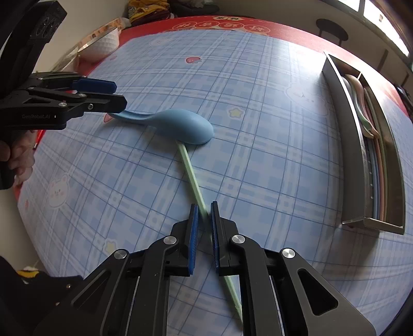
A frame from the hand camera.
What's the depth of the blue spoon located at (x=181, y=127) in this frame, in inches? roughly 6 in
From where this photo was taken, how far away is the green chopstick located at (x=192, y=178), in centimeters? roughly 14 cm
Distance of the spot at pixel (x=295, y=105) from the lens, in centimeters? roughly 16 cm
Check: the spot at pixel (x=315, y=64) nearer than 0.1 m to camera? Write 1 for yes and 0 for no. 0
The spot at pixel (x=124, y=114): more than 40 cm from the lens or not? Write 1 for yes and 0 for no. 0
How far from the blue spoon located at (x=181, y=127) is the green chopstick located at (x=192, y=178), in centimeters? roughly 5 cm
